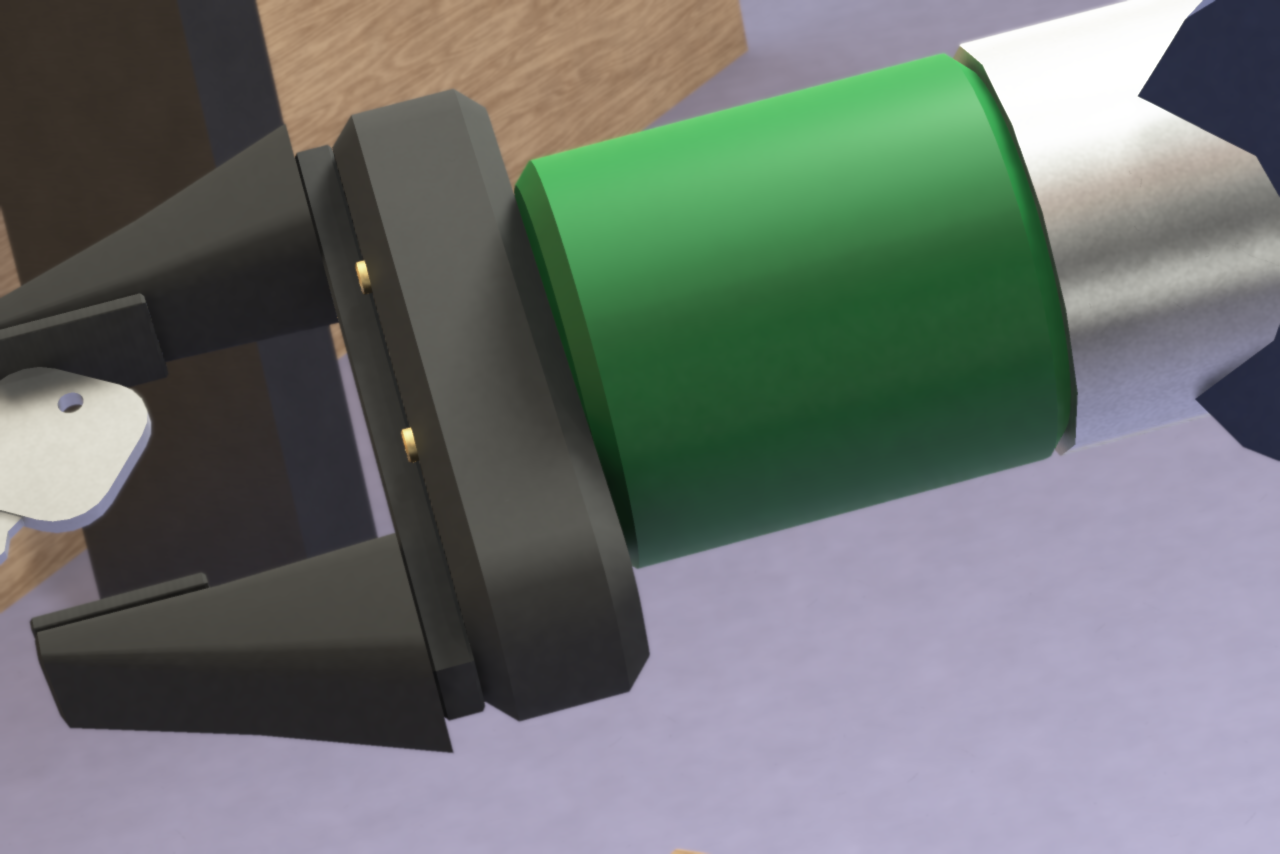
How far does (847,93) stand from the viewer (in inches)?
21.04

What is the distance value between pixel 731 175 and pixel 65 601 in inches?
124.09

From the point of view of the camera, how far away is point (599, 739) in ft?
9.90

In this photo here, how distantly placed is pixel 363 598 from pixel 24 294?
85 millimetres

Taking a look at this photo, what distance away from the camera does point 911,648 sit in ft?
10.10

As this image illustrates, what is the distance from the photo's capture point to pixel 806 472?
526 mm

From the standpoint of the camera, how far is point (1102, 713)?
2874 millimetres

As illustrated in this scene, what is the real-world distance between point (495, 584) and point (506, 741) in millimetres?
2565

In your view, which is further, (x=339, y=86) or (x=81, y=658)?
(x=339, y=86)

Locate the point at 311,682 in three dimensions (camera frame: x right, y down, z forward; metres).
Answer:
(-0.045, 0.035, 0.504)

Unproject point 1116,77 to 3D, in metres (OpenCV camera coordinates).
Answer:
(0.069, -0.050, 0.527)

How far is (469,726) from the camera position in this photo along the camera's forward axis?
3.10 m

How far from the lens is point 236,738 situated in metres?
3.18

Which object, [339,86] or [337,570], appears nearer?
[337,570]

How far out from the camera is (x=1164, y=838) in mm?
2642

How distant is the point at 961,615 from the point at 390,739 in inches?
103.71

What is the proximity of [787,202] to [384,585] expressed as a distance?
3.12 inches

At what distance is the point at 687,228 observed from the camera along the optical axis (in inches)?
20.39

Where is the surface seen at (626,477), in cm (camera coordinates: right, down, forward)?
(-0.2, 0.7, 51.9)

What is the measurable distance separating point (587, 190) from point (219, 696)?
89 millimetres
